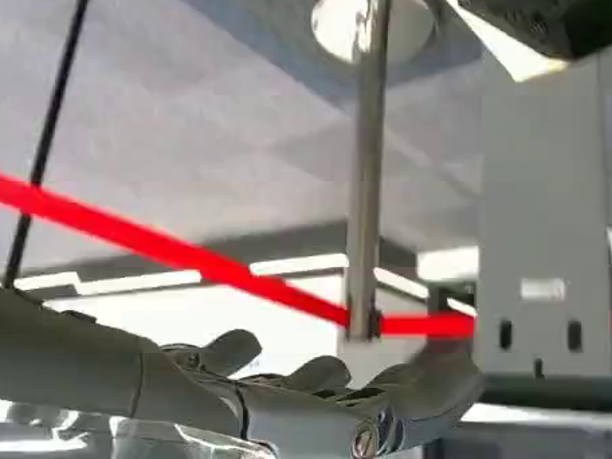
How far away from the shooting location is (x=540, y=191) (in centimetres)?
98.1

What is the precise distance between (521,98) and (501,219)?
10.06 inches

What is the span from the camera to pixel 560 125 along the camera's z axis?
1017 millimetres

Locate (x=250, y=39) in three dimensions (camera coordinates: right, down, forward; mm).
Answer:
(-170, -585, 1791)

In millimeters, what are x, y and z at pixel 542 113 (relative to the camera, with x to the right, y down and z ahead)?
(434, -213, 1046)

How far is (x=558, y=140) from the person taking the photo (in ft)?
3.302

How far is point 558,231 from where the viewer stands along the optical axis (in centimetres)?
93.4

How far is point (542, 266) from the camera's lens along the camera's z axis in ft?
3.022

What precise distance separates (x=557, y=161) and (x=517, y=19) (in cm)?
69.3

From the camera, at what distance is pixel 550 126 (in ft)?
3.363

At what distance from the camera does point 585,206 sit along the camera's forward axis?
93.0 centimetres

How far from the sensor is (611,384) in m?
0.783

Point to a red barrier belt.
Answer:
(156,251)

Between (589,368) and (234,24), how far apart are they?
1372mm
